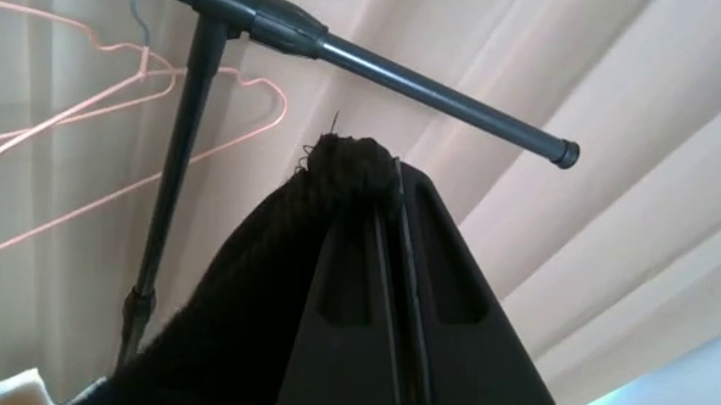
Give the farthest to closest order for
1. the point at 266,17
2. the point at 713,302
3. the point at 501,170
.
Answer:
the point at 713,302
the point at 501,170
the point at 266,17

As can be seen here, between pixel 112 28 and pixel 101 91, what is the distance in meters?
0.088

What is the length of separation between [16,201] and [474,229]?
2.405 ft

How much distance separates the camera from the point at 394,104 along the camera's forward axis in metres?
0.592

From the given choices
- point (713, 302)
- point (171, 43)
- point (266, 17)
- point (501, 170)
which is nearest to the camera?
point (266, 17)

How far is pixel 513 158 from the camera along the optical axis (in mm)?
630

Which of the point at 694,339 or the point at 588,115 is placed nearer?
the point at 588,115

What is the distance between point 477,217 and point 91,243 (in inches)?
24.92

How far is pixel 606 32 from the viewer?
51.8 centimetres

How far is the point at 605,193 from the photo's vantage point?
0.672 m

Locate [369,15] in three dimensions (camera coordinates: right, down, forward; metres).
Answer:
(0.011, -0.220, 0.543)

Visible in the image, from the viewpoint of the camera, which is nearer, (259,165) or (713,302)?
(259,165)

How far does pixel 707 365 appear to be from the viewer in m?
0.910

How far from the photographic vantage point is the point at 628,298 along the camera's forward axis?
2.774ft

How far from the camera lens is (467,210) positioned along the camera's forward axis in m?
0.706

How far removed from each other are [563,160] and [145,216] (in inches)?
25.86

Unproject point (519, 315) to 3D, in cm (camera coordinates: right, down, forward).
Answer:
(30.6, 21.8, 90.2)

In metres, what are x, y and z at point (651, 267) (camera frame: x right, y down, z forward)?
(0.490, 0.110, 0.787)

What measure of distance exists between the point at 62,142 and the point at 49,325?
0.515 metres

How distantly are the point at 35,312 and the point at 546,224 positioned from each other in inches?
39.97

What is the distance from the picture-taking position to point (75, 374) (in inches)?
41.22

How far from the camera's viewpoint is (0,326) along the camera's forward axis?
3.065ft
